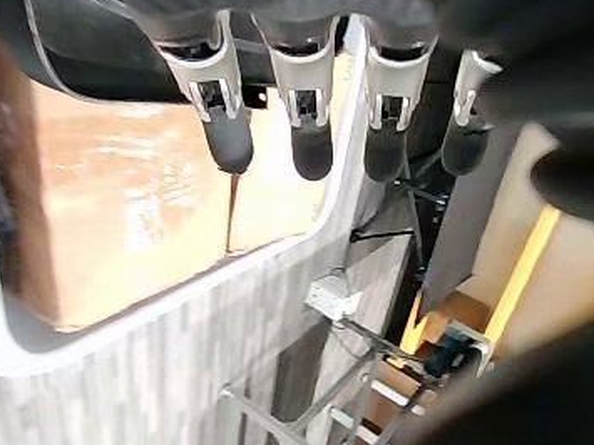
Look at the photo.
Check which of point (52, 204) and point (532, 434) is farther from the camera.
point (52, 204)
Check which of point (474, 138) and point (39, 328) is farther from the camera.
point (39, 328)
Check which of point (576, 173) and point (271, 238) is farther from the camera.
point (271, 238)
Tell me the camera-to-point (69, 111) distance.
roughly 33.8 cm
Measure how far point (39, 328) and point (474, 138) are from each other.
roughly 37.5 cm
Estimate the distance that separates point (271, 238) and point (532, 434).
roughly 46.6 cm
